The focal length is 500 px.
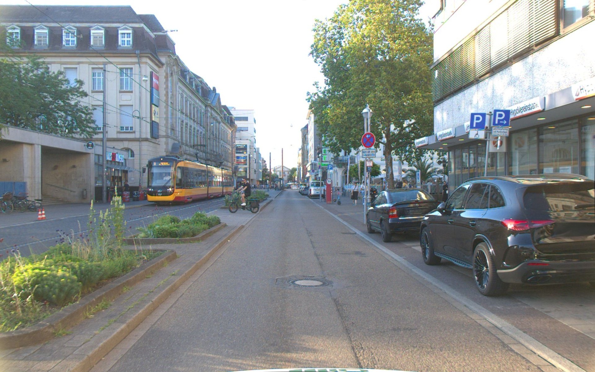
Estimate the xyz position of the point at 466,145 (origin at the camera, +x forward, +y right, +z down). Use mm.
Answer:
(21385, 7032, -1517)

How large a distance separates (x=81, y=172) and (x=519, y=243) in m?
41.2

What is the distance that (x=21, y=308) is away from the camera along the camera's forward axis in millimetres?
5302

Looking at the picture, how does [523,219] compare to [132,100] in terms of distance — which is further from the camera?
[132,100]

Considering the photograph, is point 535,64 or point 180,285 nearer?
point 180,285

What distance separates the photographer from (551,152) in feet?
55.7

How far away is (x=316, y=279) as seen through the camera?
8495 millimetres

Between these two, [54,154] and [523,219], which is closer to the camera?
[523,219]

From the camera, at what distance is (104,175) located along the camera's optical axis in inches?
1663

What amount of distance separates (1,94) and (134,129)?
1008 inches

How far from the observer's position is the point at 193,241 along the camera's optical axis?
480 inches

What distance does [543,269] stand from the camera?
6.17 m

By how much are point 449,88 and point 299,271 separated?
1481 centimetres

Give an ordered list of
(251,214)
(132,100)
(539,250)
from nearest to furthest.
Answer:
(539,250), (251,214), (132,100)

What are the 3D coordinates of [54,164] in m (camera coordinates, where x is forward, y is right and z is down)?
(41.69, -20.67, -1.51)

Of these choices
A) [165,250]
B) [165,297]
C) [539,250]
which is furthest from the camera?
[165,250]

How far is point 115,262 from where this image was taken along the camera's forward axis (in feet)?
24.5

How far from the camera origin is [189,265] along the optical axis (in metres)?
9.02

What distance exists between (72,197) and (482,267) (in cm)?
4079

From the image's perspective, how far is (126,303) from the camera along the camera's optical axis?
6.11 metres

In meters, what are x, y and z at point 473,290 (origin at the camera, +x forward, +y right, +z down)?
(7.41, 2.54, 1.51)

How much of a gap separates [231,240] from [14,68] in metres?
34.9

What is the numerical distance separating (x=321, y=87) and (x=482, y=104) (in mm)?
25388
